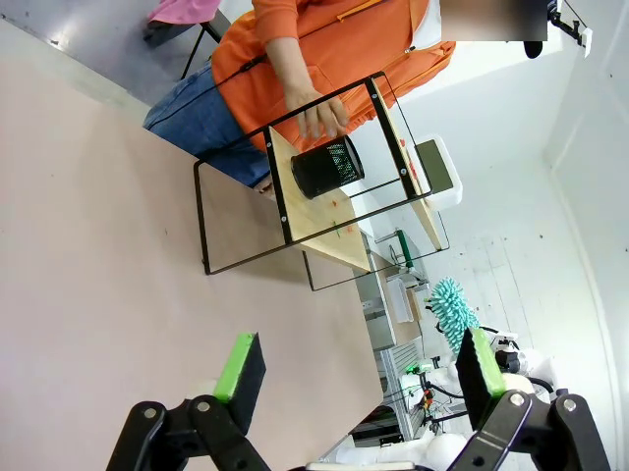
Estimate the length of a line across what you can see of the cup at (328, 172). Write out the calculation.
Actual size ≈ 7.8 cm
Edge pixels: (318, 147), (335, 188)
Size in pixels = √((335 - 318)² + (188 - 147)²) = 44 px
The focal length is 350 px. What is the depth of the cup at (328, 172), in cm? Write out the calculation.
Depth = focal length × actual size / size in pixels = 350 × 7.8 / 44 = 62.0 cm
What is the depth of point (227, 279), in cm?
63.1
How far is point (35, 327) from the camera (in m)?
0.27
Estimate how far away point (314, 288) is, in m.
0.99
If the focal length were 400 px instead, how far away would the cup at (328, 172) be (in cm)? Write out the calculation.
Depth = focal length × actual size / size in pixels = 400 × 7.8 / 44 = 70.9 cm
